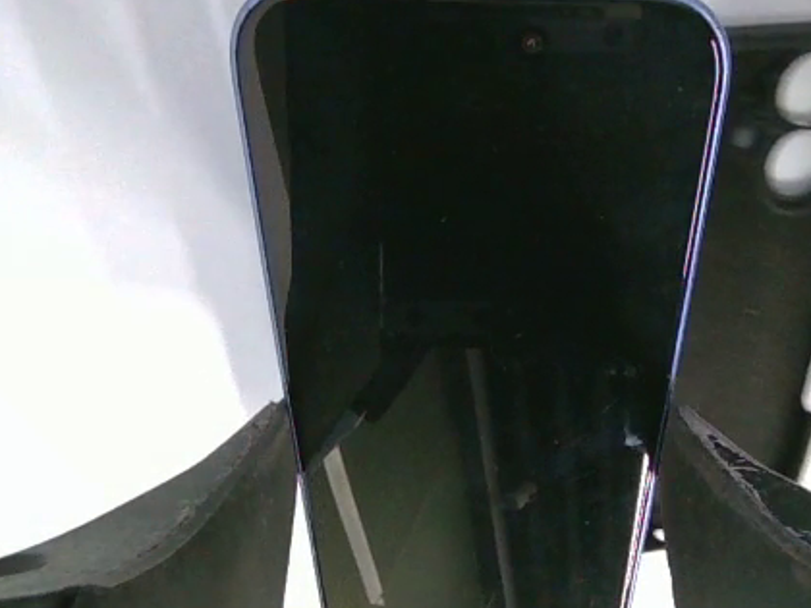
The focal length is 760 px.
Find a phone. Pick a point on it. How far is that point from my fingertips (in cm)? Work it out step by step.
Where the fingertips would meet: at (487, 424), depth ≈ 14.9 cm
Phone: at (479, 153), depth ≈ 11.2 cm
Ahead = object depth - fingertip depth = 11.2 - 14.9 = -3.7 cm
Right of the fingertips ≈ -0.1 cm
Down from the fingertips ≈ -4.4 cm
Total distance = √(ahead² + right² + down²) = √((-3.7)² + (-0.1)² + (-4.4)²) = 5.7 cm
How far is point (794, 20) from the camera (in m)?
0.163
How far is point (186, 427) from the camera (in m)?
0.184
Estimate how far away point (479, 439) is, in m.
0.140
